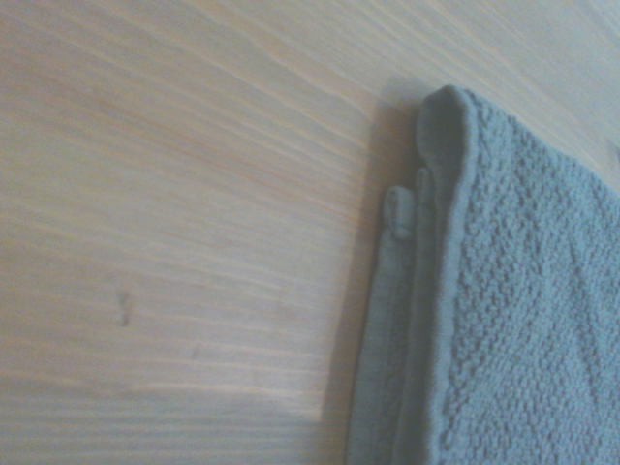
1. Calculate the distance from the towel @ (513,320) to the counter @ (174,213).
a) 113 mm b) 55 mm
a) 113 mm
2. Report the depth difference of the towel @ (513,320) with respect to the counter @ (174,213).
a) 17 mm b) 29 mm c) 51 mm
c) 51 mm
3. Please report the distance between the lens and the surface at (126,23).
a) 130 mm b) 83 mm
a) 130 mm
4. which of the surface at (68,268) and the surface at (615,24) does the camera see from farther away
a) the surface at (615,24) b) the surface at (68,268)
a) the surface at (615,24)
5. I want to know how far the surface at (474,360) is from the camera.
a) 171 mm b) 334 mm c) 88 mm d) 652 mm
a) 171 mm
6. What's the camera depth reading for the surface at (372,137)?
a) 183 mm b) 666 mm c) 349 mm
a) 183 mm
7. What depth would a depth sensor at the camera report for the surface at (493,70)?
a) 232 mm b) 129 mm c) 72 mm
a) 232 mm
